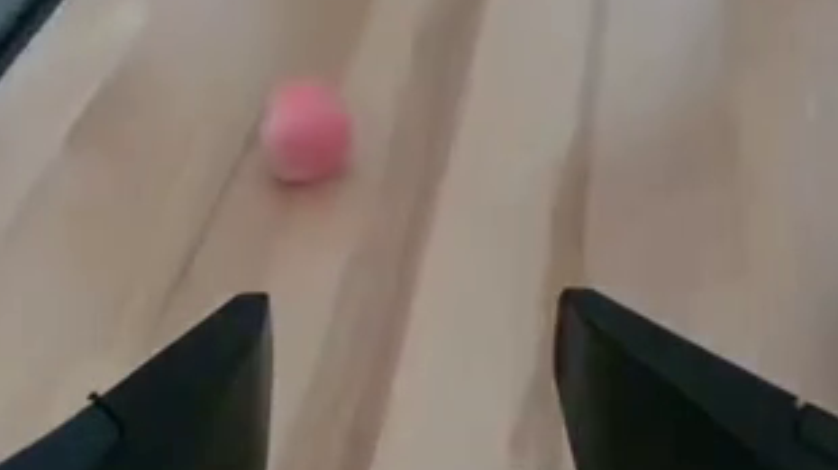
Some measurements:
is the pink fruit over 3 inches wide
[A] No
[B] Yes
[A] No
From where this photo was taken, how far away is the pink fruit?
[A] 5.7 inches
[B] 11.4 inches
[B] 11.4 inches
